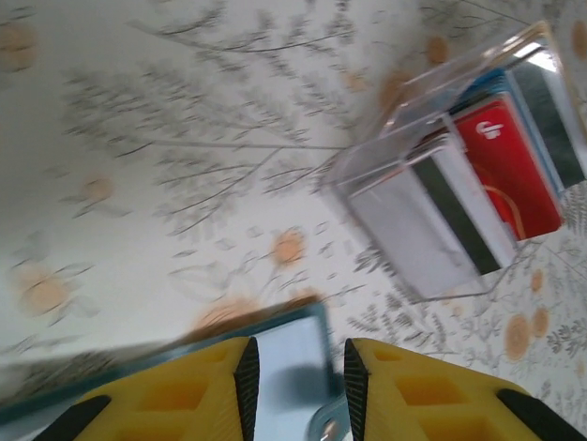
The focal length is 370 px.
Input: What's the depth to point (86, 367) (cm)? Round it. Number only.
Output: 14
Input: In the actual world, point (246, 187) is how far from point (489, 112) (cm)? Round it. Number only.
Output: 12
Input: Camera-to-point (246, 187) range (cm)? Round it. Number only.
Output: 17
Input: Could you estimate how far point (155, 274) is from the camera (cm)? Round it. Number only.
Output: 15
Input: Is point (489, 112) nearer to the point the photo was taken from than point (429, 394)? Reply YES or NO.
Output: NO.
